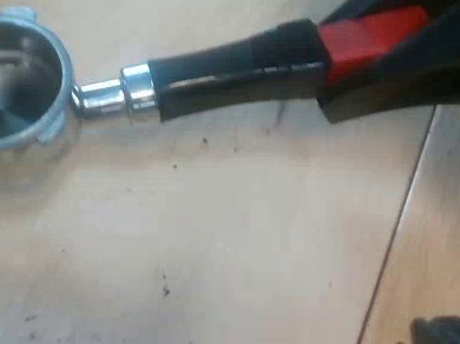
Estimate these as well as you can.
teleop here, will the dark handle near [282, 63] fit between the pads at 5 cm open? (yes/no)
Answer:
yes
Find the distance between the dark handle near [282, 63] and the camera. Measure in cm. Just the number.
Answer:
28.3
